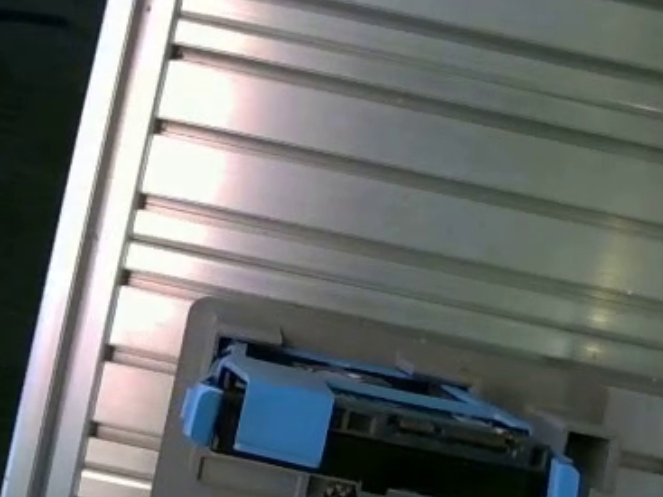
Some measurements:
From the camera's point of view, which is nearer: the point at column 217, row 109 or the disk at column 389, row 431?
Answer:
disk at column 389, row 431
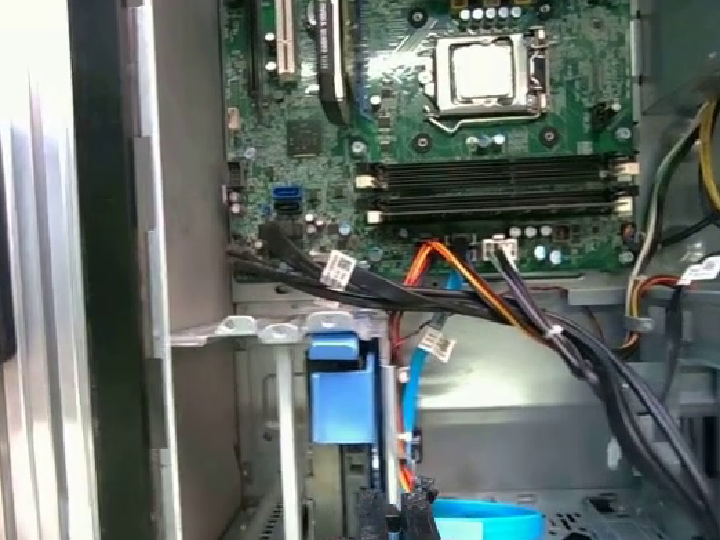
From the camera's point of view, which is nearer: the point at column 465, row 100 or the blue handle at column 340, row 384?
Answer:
blue handle at column 340, row 384
